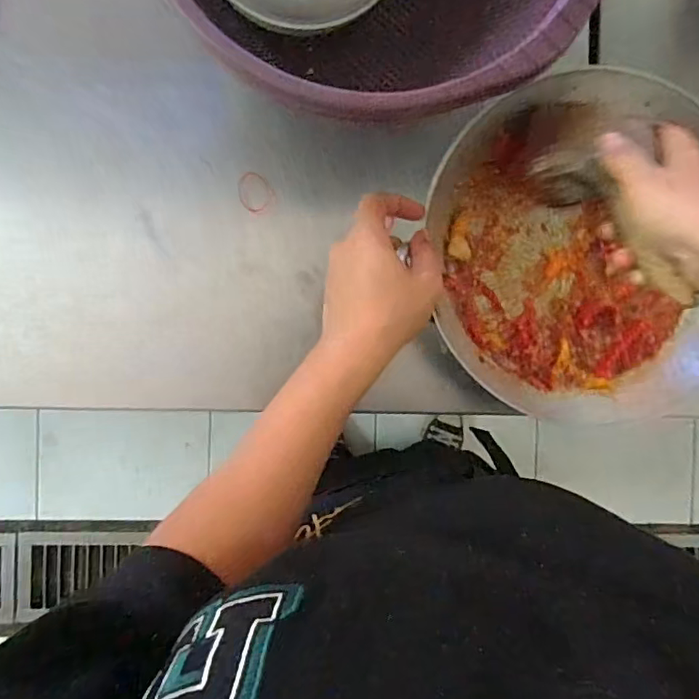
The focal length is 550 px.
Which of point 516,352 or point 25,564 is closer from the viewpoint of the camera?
point 516,352

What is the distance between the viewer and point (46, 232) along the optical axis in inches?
18.27

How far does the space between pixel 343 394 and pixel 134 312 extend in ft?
0.73

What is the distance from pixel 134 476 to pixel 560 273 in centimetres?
107.3

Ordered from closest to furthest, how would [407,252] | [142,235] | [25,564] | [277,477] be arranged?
[277,477], [407,252], [142,235], [25,564]

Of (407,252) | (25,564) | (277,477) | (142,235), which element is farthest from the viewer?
(25,564)

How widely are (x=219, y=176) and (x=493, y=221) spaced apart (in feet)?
0.80

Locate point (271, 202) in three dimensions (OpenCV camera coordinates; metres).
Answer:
(-0.069, -0.129, 0.483)

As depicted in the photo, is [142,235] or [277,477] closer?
[277,477]

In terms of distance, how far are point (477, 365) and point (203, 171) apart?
0.946ft

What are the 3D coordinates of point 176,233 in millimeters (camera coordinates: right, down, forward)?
(-151, -101, 474)

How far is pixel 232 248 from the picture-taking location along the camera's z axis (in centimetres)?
48.3

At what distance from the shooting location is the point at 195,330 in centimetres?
47.8

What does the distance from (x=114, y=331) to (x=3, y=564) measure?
1.03 m

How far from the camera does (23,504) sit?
4.109 ft

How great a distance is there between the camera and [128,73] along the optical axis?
1.537ft

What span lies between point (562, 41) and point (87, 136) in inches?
14.82

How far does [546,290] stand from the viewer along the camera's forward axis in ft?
1.65

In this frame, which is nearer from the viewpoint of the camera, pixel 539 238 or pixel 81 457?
pixel 539 238

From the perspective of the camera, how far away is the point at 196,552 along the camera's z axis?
1.027 feet

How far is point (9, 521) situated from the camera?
48.01 inches

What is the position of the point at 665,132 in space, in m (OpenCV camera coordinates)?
(0.217, -0.150, 0.393)

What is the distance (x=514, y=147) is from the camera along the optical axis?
0.49 m
